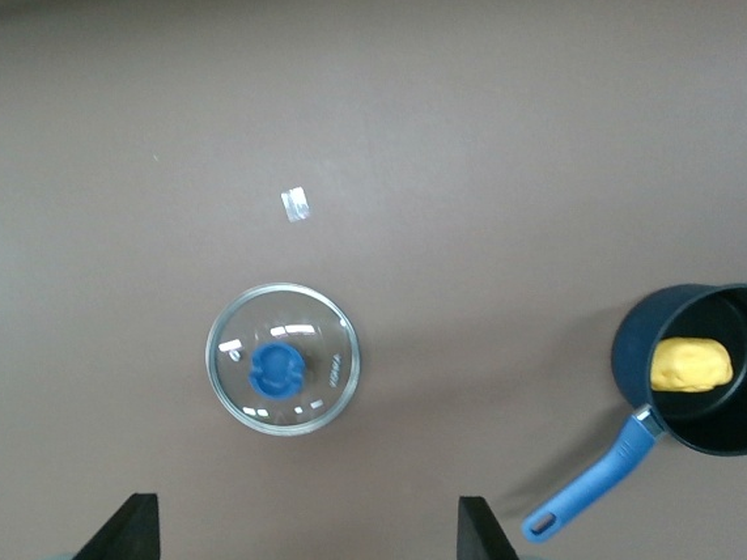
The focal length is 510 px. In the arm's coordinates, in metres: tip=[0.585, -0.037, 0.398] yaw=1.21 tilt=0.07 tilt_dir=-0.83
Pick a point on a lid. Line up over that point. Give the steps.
Lid: at (281, 351)
Where the gripper would land: (346, 315)
Error right in the picture ≈ -0.065 m
Error up in the picture ≈ -0.030 m
Picture right, in the arm's axes = (cos(yaw), sin(yaw)) = (cos(1.21), sin(1.21)) = (0.353, 0.936)
Picture up, in the arm's axes = (-sin(yaw), cos(yaw)) = (-0.936, 0.353)
Move = error right × picture right + error up × picture up = -0.065 × (0.353, 0.936) + (-0.030) × (-0.936, 0.353) = (0.005, -0.071) m
Goal = tip + move = (0.585, -0.037) + (0.005, -0.071) = (0.590, -0.108) m
Length of the move = √(0.005² + (-0.071)²) = 0.071 m
Lined up already (within 0.02 m)? 0.071 ≥ 0.02, so no
